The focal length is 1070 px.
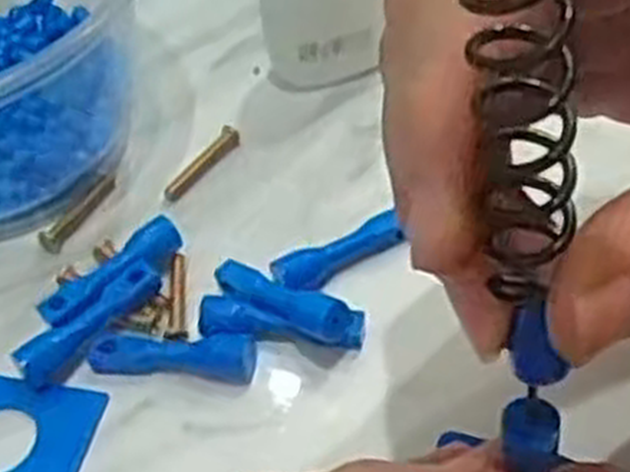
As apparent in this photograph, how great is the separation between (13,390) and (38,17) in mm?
118

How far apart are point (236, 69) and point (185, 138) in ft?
0.099

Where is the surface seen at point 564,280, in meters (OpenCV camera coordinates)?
(0.032, 0.006, 0.137)

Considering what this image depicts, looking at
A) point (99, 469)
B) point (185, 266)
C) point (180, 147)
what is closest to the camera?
point (99, 469)

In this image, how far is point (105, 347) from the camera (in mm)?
244

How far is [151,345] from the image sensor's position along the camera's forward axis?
0.241 metres

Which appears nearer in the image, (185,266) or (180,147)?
(185,266)

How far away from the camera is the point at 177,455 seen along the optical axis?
230 mm

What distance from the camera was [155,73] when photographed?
0.314 meters

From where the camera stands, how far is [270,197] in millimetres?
274

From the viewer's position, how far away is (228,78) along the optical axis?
12.17 inches

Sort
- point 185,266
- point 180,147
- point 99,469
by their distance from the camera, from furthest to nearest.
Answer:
point 180,147
point 185,266
point 99,469

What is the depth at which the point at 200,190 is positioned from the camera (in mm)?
277

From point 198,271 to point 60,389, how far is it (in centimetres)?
4.3

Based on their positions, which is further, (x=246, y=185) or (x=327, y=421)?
(x=246, y=185)

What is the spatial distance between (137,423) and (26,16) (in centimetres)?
13.5

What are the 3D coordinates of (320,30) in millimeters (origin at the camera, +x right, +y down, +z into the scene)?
(2, -55, 286)

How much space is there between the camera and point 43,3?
12.25 inches

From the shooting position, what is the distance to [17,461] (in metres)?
0.232

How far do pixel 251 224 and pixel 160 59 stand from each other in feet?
0.254

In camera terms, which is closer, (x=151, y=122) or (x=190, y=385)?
(x=190, y=385)

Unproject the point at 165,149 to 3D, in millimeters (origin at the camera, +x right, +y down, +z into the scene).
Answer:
(-40, -23, 291)

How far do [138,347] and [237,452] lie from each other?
3.4 cm
